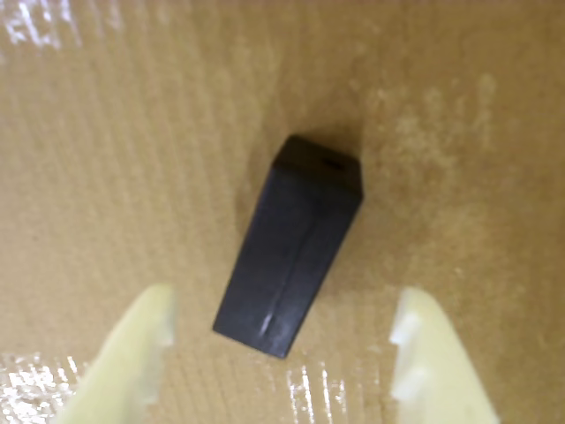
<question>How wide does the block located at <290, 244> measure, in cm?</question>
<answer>~1.5 cm</answer>
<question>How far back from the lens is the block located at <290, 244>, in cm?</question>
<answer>~12.2 cm</answer>
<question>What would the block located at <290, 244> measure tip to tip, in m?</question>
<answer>~0.037 m</answer>
